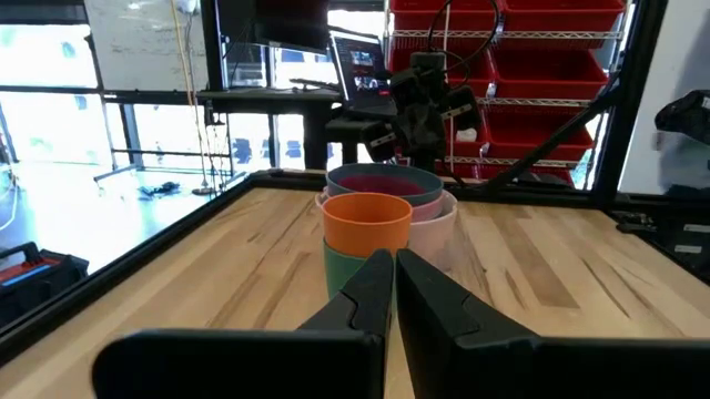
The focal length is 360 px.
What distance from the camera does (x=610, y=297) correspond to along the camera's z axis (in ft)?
1.384

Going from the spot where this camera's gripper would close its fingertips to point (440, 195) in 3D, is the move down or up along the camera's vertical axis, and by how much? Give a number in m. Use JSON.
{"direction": "up", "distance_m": 0.029}

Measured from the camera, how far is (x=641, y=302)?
413 millimetres

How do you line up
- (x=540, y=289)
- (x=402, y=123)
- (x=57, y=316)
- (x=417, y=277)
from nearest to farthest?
(x=417, y=277)
(x=57, y=316)
(x=540, y=289)
(x=402, y=123)

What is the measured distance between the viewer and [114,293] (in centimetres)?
41.2

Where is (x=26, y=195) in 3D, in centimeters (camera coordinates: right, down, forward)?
(-297.8, -7.2, 318.6)

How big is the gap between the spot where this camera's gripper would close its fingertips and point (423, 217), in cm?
32.0

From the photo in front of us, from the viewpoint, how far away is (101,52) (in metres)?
3.224

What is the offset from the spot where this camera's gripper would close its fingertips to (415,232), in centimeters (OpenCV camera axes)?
(5.4, 1.3, 29.2)

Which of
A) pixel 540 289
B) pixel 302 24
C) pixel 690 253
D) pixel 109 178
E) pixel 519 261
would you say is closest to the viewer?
pixel 540 289

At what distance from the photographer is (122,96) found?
132.24 inches

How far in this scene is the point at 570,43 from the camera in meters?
1.960

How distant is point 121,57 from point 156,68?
0.341m

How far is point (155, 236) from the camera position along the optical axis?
1.698 ft

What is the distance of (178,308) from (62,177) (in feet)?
14.195

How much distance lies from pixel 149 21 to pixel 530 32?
119.58 inches

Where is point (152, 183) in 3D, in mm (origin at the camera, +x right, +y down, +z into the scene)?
(-1997, -197, 3467)

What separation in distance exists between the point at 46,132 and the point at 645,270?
469.9 cm

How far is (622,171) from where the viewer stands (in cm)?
68.8

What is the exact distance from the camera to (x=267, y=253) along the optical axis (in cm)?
51.1

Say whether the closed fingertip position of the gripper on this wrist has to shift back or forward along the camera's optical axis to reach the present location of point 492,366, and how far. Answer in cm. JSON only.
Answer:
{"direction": "back", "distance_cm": 6.3}

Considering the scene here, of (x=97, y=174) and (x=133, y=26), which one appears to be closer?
(x=133, y=26)

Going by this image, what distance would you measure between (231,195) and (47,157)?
13.515 ft

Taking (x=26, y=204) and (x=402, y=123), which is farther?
(x=26, y=204)

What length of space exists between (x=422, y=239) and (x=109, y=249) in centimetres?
251.0

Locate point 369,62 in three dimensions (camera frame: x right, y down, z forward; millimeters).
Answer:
(44, -521, 1322)
